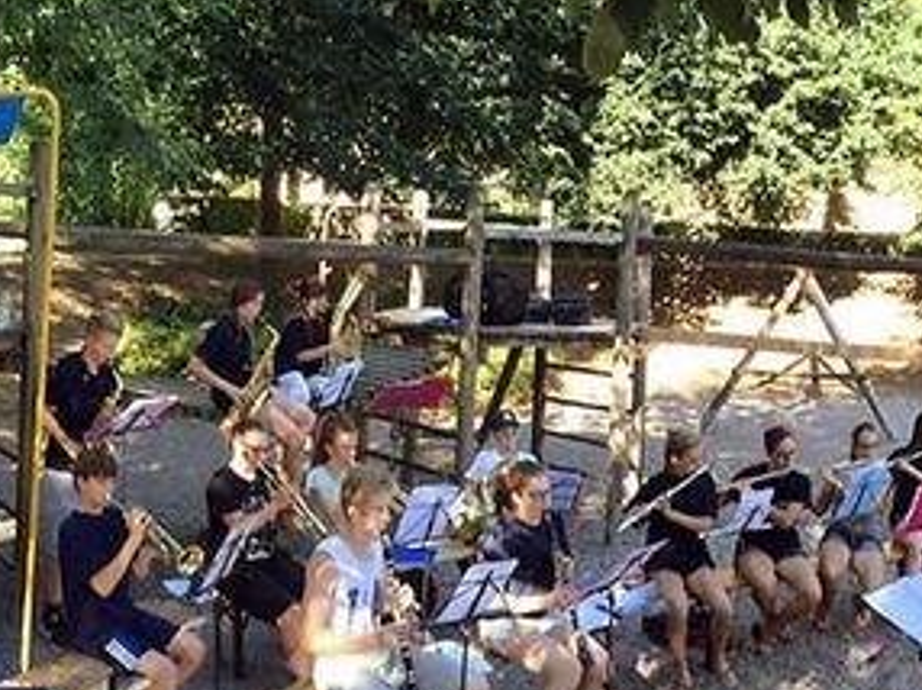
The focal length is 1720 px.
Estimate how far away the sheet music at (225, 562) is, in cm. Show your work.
Edge pixels: (245, 529), (197, 596)
Actual size ≈ 34.3 cm
Size in the image = √((245 - 197)² + (596 - 529)²) = 82 px
Depth = focal length · actual size / size in the image = 1720 · 34.3 / 82 = 719.5 cm
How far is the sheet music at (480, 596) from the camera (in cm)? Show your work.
Edge pixels: (433, 622), (517, 562)
Actual size ≈ 38.8 cm
Size in the image = √((517 - 433)² + (622 - 562)²) = 103 px
Depth = focal length · actual size / size in the image = 1720 · 38.8 / 103 = 647.9 cm
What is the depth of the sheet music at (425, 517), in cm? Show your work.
Edge pixels: (392, 543), (458, 487)
Actual size ≈ 38.8 cm
Size in the image = √((458 - 392)² + (543 - 487)²) = 87 px
Depth = focal length · actual size / size in the image = 1720 · 38.8 / 87 = 767.1 cm
